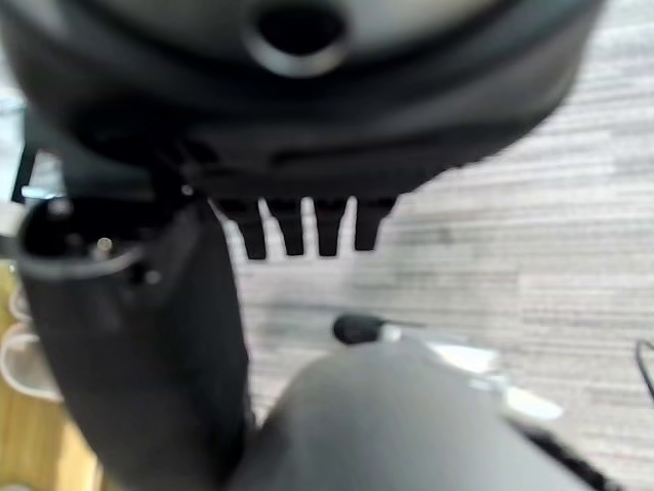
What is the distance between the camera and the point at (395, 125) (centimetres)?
6cm

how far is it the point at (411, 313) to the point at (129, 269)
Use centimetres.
56cm

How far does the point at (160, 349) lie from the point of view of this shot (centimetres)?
7cm

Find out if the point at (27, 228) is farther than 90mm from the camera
No

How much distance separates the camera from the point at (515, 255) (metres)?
0.54m

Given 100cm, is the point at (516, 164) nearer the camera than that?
Yes

